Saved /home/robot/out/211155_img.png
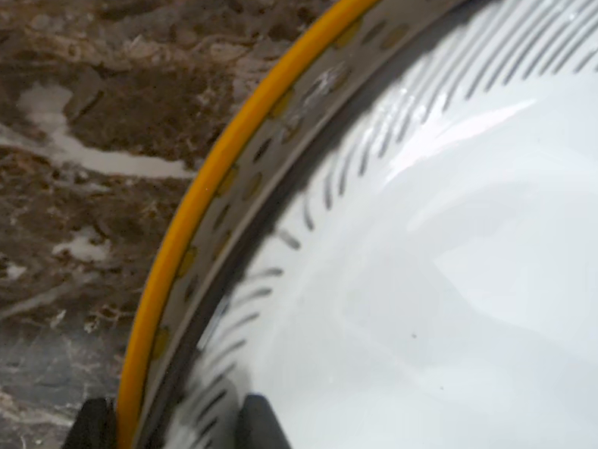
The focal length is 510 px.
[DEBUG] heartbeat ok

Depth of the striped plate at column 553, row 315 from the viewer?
In this image, the depth of the striped plate at column 553, row 315 is roughly 0.142 meters.

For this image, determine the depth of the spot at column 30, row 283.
From where the picture was taken, the spot at column 30, row 283 is about 0.113 meters away.

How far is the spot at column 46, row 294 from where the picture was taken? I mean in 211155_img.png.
The z-distance from the camera to the spot at column 46, row 294 is 0.115 meters.

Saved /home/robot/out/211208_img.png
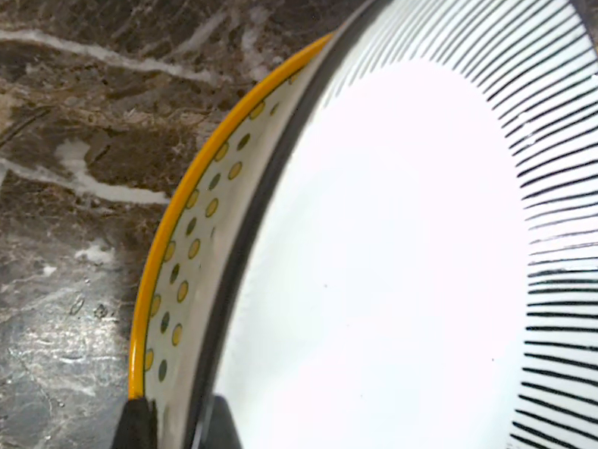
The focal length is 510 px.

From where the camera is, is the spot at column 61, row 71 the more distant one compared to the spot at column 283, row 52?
No.

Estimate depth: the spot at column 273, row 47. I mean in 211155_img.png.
The range from the camera to the spot at column 273, row 47 is 0.116 meters.

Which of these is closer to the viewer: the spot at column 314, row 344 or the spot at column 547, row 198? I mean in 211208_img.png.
Of the spot at column 314, row 344 and the spot at column 547, row 198, nearest the camera position is the spot at column 314, row 344.

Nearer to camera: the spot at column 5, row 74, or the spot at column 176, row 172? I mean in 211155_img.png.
Of the spot at column 5, row 74 and the spot at column 176, row 172, the shallower in depth is the spot at column 5, row 74.

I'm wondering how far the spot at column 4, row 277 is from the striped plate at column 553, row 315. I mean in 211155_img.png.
The spot at column 4, row 277 lies at a distance from the striped plate at column 553, row 315 of about 0.129 meters.

